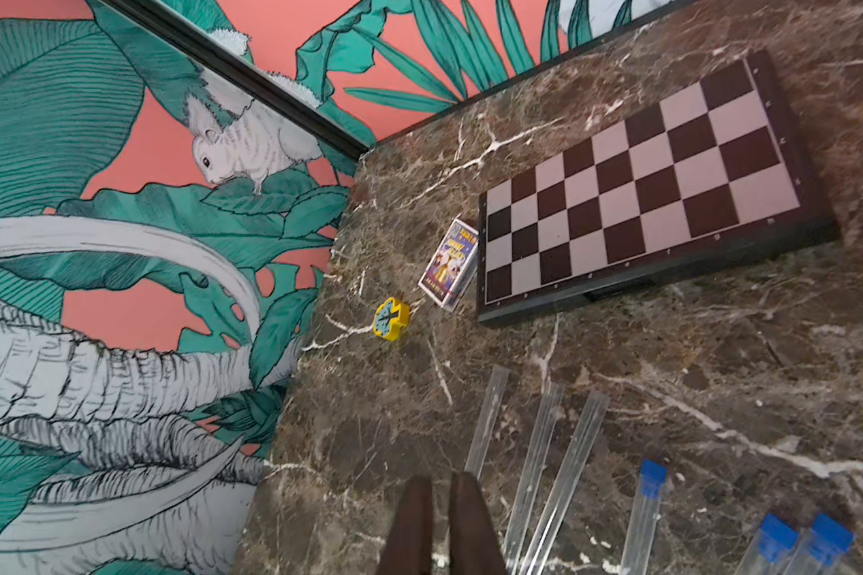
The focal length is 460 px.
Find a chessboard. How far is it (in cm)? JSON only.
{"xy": [690, 190], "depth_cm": 34.3}
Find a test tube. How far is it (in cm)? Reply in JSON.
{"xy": [644, 511], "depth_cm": 30.4}
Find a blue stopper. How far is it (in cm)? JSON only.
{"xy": [654, 471], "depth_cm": 30.4}
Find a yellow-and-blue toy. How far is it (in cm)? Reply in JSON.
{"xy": [395, 312], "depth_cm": 57.5}
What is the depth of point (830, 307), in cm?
28.0
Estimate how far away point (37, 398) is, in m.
0.565
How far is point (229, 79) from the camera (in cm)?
76.5
